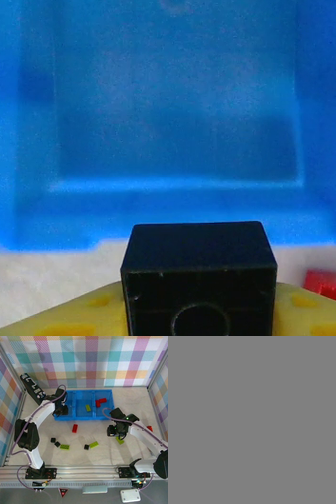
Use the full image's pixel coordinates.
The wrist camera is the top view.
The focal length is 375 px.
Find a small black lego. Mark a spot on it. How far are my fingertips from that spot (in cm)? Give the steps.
Where the fingertips would meet: pixel (200, 304), depth ≈ 9.3 cm
Small black lego: pixel (198, 299), depth ≈ 7.8 cm
Forward = object depth − fingertip depth = 7.8 − 9.3 = -1.5 cm
Right of the fingertips ≈ -0.1 cm
Down from the fingertips ≈ -0.7 cm
Total distance = √(forward² + right² + down²) = √((-1.5)² + (-0.1)² + (-0.7)²) = 1.7 cm
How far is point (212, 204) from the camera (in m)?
0.168
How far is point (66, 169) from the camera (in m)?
0.196
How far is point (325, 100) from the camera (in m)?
0.171
